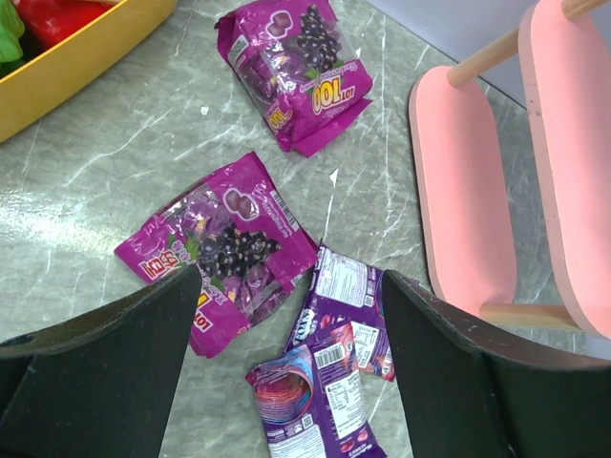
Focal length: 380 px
More than 30 centimetres between the camera and pixel (x=554, y=300)? -> Yes
When you look at this picture and think about how far things are from the camera, which would you say is nearer, pixel (x=222, y=428) or pixel (x=31, y=329)? -> Pixel (x=31, y=329)
Is pixel (x=417, y=192) more remote from the camera than pixel (x=188, y=293)? -> Yes
In this image, which is closer: pixel (x=317, y=394) or pixel (x=327, y=169)? -> Pixel (x=317, y=394)
Compute the norm of the vector from pixel (x=327, y=169) to pixel (x=222, y=428). -> Approx. 32.1 centimetres
What distance separates pixel (x=417, y=192) from pixel (x=188, y=293)? -> Approx. 46.8 centimetres
